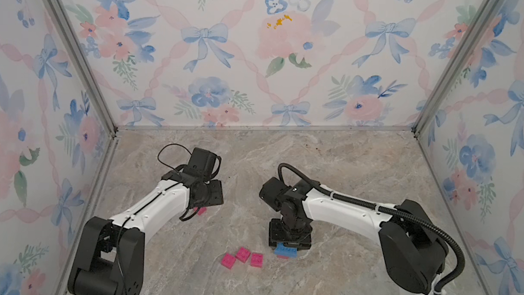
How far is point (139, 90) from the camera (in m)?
1.134
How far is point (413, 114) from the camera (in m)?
1.223
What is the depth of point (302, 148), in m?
1.176
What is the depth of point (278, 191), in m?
0.759
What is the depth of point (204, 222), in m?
0.982
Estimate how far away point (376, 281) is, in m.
0.876
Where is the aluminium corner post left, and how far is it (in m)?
(105, 113), 1.183 m
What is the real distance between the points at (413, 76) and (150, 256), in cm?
103.1
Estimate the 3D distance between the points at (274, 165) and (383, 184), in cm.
37.0
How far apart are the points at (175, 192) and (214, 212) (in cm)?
39.6
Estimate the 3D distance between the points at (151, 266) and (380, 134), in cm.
92.7
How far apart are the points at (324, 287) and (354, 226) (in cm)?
36.0
